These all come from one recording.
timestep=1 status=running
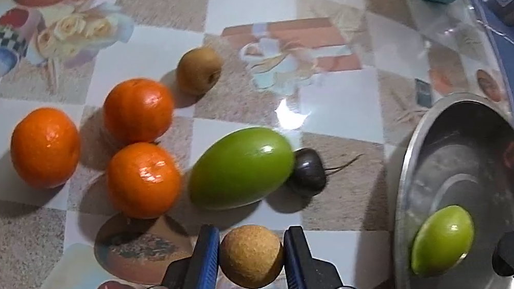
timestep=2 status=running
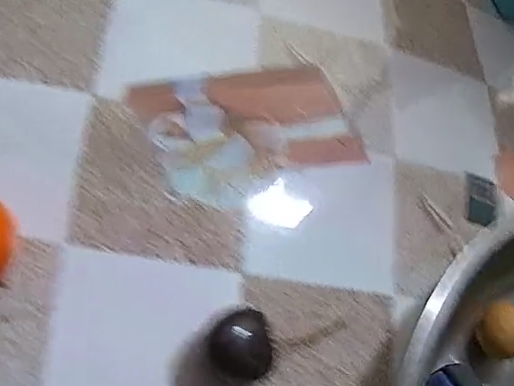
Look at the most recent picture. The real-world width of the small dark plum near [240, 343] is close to 2.4 centimetres.
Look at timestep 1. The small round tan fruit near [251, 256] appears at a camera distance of 10.7 centimetres.
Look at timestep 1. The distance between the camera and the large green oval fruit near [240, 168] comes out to 14.9 centimetres.
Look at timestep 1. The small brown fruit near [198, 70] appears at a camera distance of 16.9 centimetres.
